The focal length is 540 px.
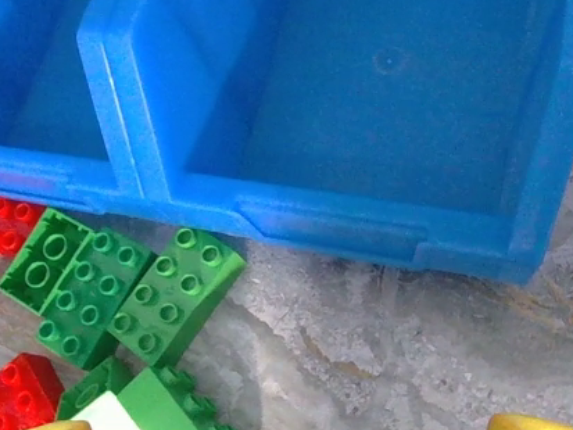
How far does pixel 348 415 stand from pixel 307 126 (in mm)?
142

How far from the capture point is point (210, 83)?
235 mm

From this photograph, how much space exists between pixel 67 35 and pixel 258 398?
255 mm

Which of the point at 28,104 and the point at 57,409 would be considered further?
the point at 28,104

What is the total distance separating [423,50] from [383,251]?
0.124 m

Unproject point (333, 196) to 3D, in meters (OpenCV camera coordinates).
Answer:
(0.018, -0.007, 0.208)

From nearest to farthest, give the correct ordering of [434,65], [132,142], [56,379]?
[132,142] → [56,379] → [434,65]

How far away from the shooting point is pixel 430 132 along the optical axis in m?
0.265

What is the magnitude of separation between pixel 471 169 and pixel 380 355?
9.6 centimetres

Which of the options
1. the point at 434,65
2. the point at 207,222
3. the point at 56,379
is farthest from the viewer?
the point at 434,65

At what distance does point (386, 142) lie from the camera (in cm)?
26.8

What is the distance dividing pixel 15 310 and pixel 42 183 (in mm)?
79

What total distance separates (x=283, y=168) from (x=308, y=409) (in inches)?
4.60

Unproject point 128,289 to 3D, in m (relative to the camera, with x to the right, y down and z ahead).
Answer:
(-0.074, 0.035, 0.253)

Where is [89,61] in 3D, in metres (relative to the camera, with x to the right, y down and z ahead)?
(-0.069, -0.054, 0.192)

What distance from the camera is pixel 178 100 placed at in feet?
0.698

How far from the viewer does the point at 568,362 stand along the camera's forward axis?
21.6 cm

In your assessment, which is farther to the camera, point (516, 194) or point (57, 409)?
point (57, 409)

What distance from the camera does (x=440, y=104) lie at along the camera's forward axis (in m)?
0.269

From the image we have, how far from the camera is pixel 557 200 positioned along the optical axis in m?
0.166

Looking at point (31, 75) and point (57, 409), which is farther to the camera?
point (31, 75)

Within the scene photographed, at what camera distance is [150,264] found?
260 mm

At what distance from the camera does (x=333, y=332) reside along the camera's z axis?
242mm
